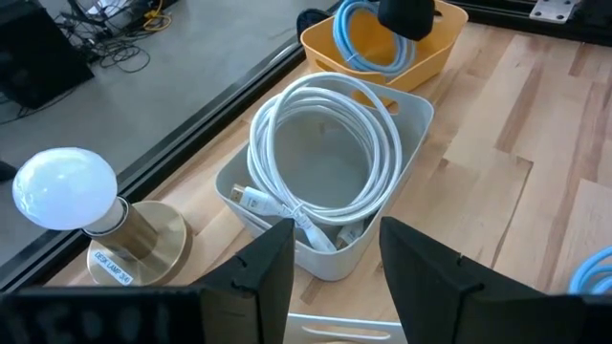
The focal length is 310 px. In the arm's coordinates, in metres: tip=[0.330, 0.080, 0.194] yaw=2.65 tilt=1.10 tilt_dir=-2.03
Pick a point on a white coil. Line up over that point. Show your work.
White coil: at (325, 152)
Going straight down, the gripper lands: below the image
Offset right in the image: about -0.001 m
Offset up in the image: about 0.225 m
Image right, in the arm's axes = (cos(yaw), sin(yaw)) = (cos(2.65), sin(2.65)) = (-0.882, 0.472)
Image up, in the arm's axes = (-sin(yaw), cos(yaw)) = (-0.472, -0.882)
Move = offset right * image right + offset up * image up = -0.001 * (-0.882, 0.472) + 0.225 * (-0.472, -0.882) = (-0.105, -0.199) m
New position = tip + move = (0.330, 0.080) + (-0.105, -0.199) = (0.225, -0.119) m
Distance to move = sqrt((-0.105)^2 + (-0.199)^2) = 0.225 m
Lined up before moving (within 0.02 m)? 0.225 >= 0.02, so no
